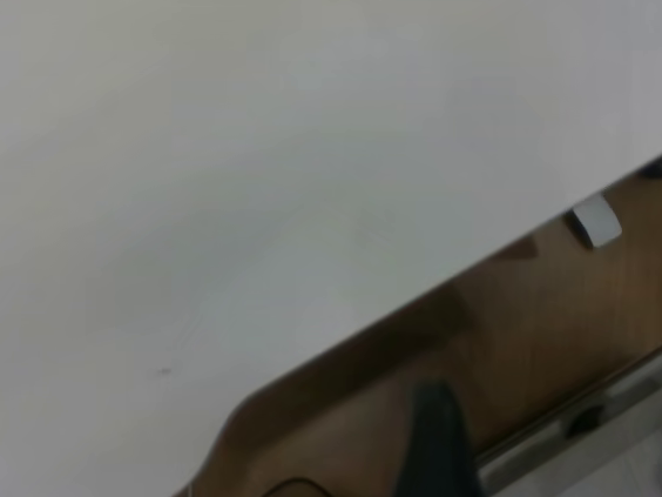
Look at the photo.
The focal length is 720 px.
A string stretched from the surface at [195, 364] to the surface at [38, 92] would measure 21.2 cm.
The camera is separated from the surface at [275, 38] by 51.1 cm.
The surface at [139, 38] has a depth from the camera of 49.9 cm.
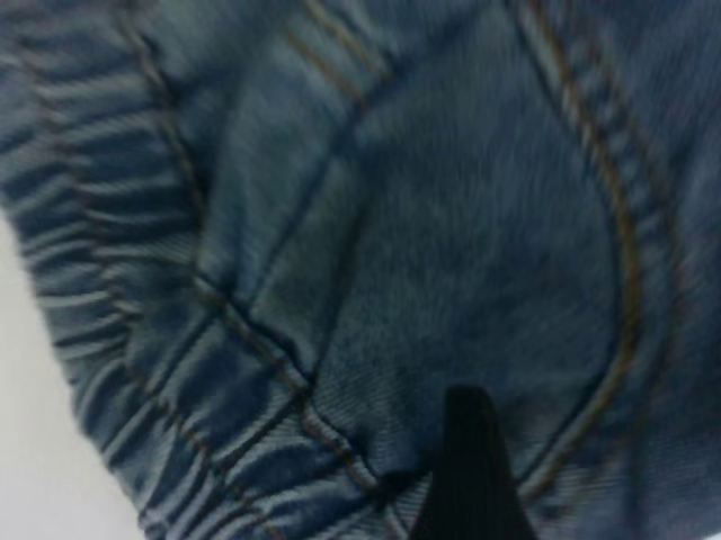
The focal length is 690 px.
A string stretched from the surface at [508, 514] to the surface at [473, 407] would measure 3.1 cm.
The camera is separated from the surface at [508, 514] by 8.6 cm.
The surface at [466, 523] has a depth from the camera of 8.4 cm.
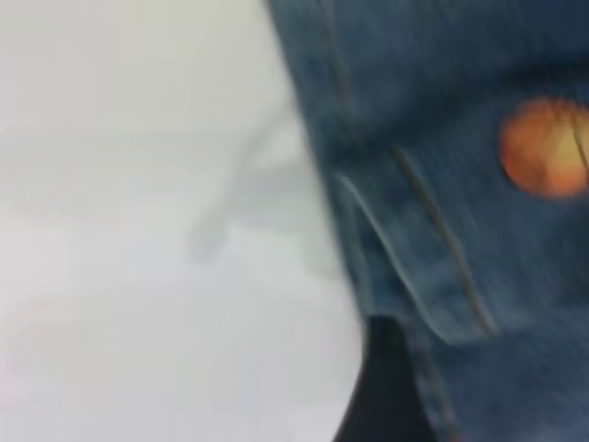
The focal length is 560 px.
A string stretched from the surface at [276, 142] to the surface at [176, 27] would measure 6.9 cm.
The camera is separated from the surface at [176, 27] by 26.0 cm.
The surface at [224, 181] has a depth from the camera of 27.2 cm.
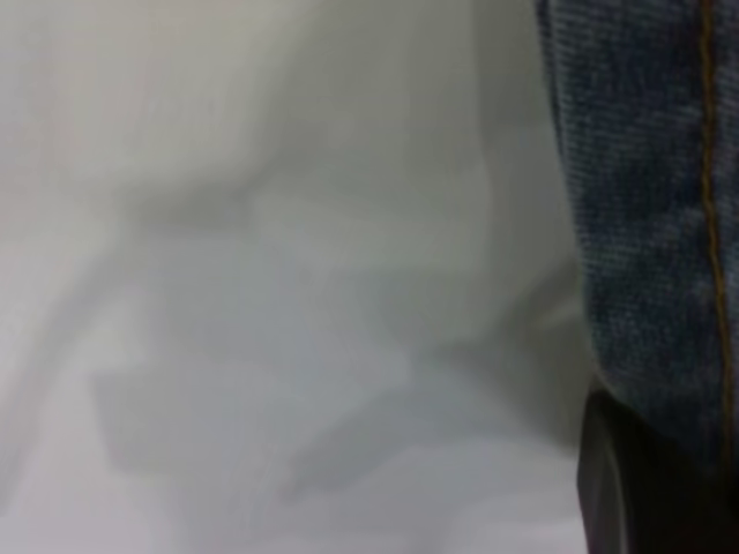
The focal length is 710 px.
A string stretched from the surface at [626, 506] to the surface at [636, 500] would measure 0.2 cm.
The camera is separated from the surface at [575, 522] by 14.0 cm.
The surface at [626, 506] has a depth from the camera of 9.0 cm.
